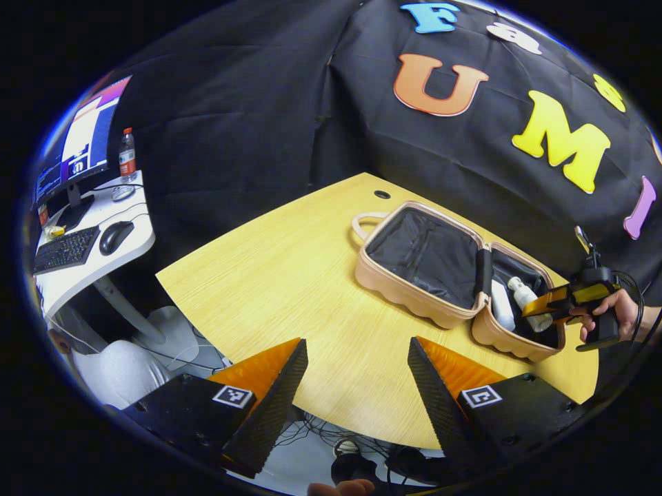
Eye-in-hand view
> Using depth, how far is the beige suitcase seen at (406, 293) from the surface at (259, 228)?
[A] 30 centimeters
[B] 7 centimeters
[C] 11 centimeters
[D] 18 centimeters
A
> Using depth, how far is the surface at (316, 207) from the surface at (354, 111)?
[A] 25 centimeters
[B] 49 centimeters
B
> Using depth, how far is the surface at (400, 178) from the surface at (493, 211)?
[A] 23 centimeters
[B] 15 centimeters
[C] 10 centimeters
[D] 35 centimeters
D
